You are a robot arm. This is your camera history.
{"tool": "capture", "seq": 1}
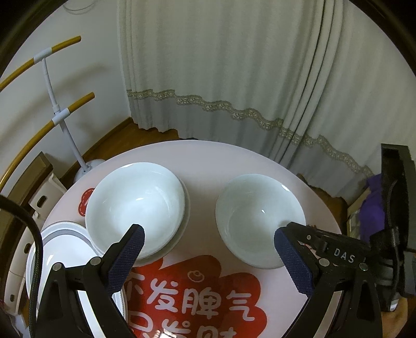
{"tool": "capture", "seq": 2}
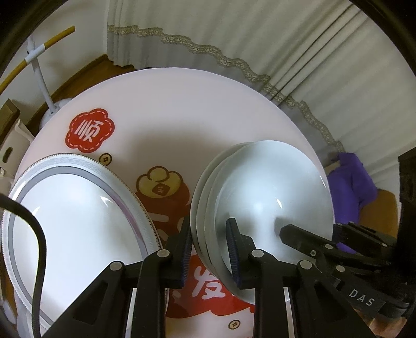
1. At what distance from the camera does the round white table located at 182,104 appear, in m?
0.226 metres.
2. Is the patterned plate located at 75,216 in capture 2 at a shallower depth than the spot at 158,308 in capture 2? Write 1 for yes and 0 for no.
0
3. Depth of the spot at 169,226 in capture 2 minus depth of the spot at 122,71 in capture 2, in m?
-0.852 metres.
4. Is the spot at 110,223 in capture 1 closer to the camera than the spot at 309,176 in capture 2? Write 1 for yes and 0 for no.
0
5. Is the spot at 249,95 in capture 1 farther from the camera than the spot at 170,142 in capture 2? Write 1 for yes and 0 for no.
1
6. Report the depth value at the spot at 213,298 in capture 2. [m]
0.167 metres.
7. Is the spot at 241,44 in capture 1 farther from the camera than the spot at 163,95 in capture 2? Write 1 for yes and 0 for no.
1
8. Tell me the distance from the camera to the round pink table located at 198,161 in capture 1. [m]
0.338 metres.
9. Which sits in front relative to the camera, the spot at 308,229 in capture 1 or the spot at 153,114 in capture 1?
The spot at 308,229 in capture 1.
